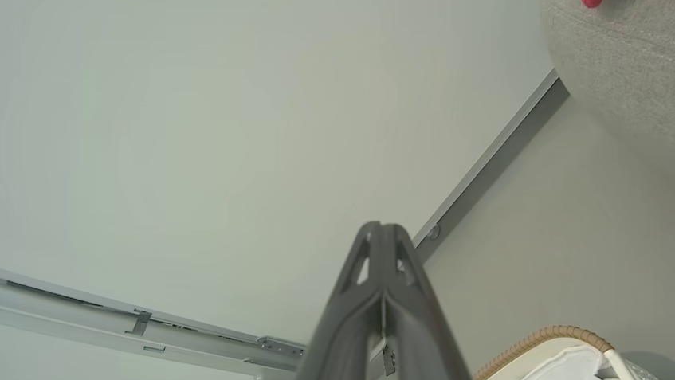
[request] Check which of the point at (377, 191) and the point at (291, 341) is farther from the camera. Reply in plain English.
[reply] Between the point at (377, 191) and the point at (291, 341), the object deeper in the scene is the point at (291, 341).
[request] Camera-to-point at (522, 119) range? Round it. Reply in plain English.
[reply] Measured from the camera, the point at (522, 119) is 0.66 meters away.
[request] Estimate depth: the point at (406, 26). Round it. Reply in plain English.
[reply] Measured from the camera, the point at (406, 26) is 0.57 meters away.
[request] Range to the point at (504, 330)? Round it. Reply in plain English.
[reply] From the lens, the point at (504, 330) is about 0.59 meters away.
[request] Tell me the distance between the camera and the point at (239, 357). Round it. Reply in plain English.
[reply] Relative to the camera, the point at (239, 357) sits at a depth of 0.84 meters.
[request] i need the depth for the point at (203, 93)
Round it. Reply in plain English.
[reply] The camera sees the point at (203, 93) at a depth of 0.60 meters.
